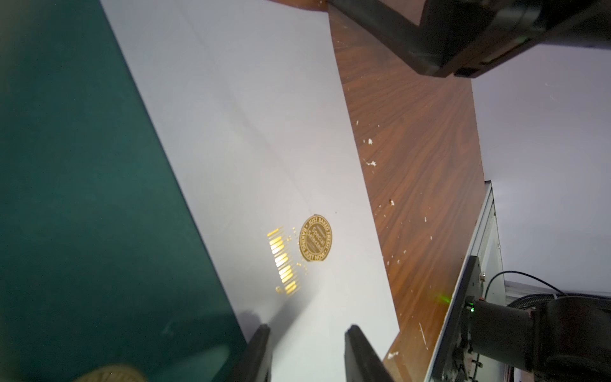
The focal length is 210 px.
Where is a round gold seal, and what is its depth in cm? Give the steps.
Location: (315, 235)
Edges: (315, 215), (315, 260)
Apparent span = 260 - 215 = 45 px
True span: about 2.4 cm
Distance = focal length * true span / apparent span = 210 * 2.4 / 45 = 11.2 cm
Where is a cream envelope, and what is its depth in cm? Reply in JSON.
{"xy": [232, 65], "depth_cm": 8.9}
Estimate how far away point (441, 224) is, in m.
0.258
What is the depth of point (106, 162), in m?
0.064
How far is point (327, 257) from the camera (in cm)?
12.6
